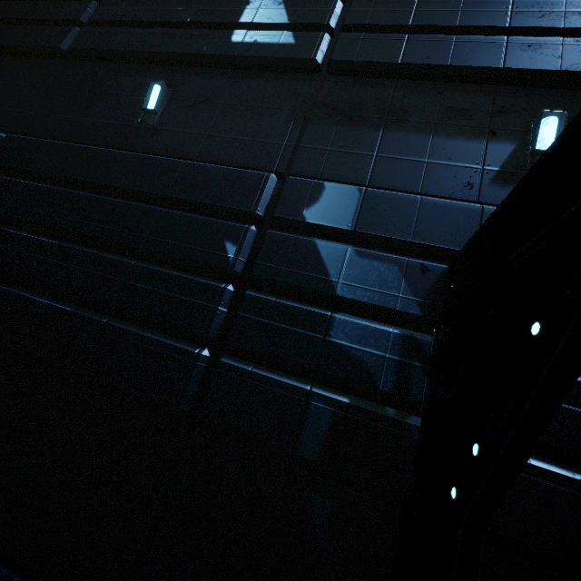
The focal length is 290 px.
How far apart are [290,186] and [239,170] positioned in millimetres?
910

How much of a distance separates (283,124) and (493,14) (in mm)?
3854

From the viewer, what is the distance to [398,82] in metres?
4.92

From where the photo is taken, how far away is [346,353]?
3.43 m

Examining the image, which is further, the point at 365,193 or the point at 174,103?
the point at 174,103

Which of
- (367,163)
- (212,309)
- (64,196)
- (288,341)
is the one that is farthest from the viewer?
(64,196)

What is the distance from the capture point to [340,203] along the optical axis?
13.4 ft

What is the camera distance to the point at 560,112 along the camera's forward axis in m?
4.01

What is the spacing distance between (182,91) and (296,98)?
235 centimetres

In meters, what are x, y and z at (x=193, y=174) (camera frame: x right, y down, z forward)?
(-1.56, -1.87, 4.70)

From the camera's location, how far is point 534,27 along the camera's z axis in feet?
15.0

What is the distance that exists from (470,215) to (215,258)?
11.3 ft

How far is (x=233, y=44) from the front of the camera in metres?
5.61

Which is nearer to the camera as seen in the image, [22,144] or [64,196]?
[64,196]

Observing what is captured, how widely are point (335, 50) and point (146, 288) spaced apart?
5.15m

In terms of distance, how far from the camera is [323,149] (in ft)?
15.5

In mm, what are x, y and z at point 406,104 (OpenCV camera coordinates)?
(1886, -3026, 4734)

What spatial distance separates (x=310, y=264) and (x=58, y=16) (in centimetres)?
911

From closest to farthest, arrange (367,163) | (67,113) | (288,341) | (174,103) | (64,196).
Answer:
(288,341), (367,163), (64,196), (174,103), (67,113)

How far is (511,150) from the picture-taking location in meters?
4.17

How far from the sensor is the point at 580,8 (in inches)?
178

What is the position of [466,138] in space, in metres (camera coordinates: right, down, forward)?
(2.63, -2.28, 4.36)

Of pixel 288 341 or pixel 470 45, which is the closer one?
pixel 288 341
